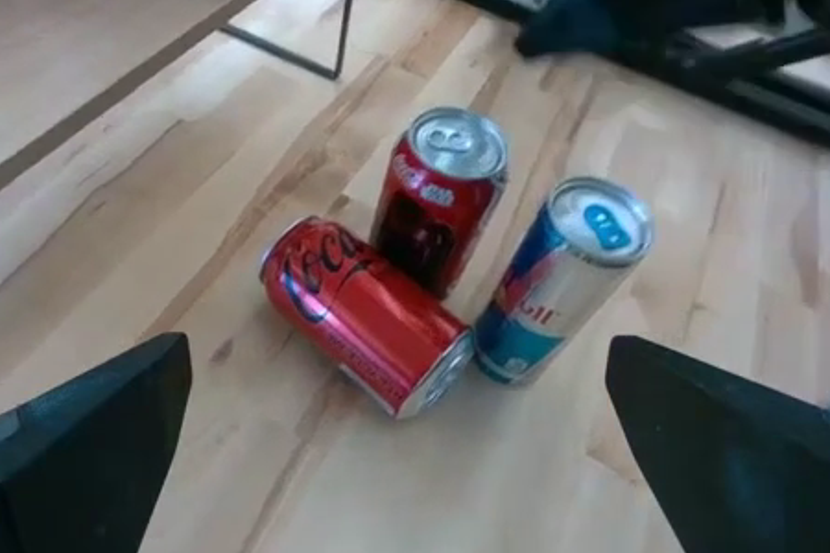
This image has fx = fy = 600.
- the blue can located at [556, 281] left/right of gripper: Right.
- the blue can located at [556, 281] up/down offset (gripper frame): 0.055 metres down.
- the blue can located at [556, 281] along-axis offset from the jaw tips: 0.173 metres.
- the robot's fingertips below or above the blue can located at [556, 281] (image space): Below.
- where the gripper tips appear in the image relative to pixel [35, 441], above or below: Above.
